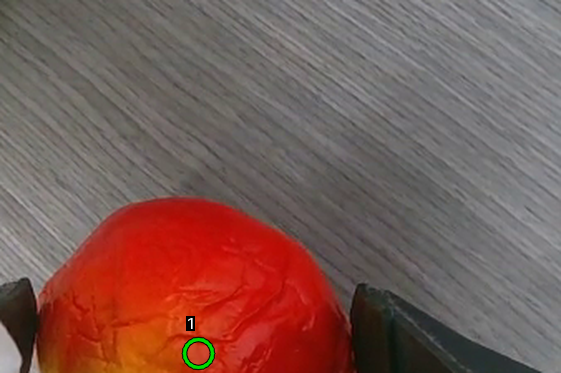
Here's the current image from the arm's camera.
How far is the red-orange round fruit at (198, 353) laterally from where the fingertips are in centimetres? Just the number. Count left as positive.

-0.1

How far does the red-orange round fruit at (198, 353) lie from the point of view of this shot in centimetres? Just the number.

11.9

